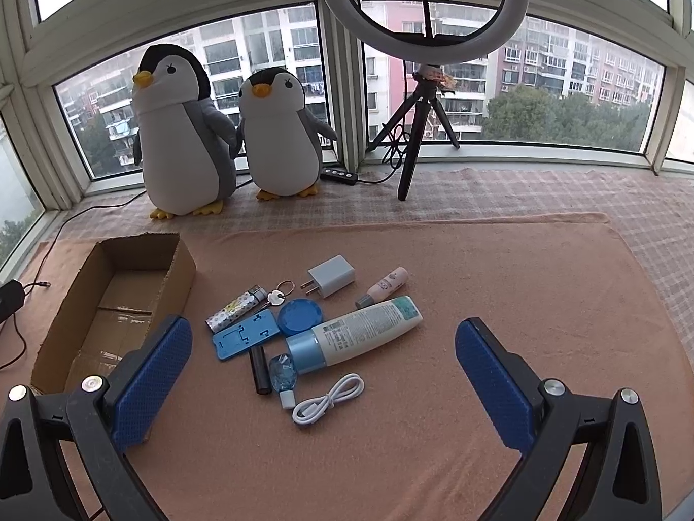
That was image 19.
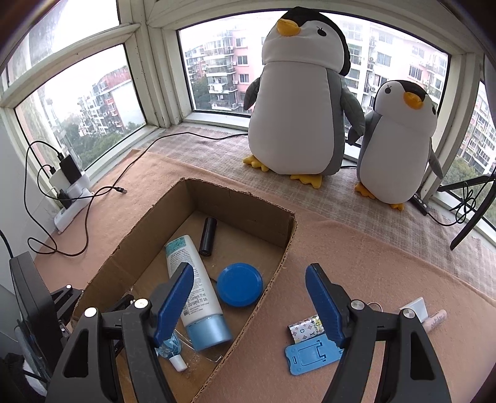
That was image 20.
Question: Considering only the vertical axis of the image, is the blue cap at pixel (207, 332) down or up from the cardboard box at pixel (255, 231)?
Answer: down

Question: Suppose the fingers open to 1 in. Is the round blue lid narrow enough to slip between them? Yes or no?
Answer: no

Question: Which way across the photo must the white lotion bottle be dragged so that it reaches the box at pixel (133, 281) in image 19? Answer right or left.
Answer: left

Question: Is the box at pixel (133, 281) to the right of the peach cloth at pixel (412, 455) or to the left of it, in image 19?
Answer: left

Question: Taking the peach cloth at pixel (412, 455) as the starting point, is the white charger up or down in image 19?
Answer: up

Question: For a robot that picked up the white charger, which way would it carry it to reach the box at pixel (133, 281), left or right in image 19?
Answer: left

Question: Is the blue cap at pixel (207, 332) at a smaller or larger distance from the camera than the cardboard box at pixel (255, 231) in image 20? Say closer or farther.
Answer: closer

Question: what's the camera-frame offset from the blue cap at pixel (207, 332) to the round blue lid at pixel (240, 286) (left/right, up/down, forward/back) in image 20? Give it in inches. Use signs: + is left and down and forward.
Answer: -1.2, -1.4, 1.5

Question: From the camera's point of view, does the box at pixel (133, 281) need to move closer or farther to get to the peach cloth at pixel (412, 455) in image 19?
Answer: closer

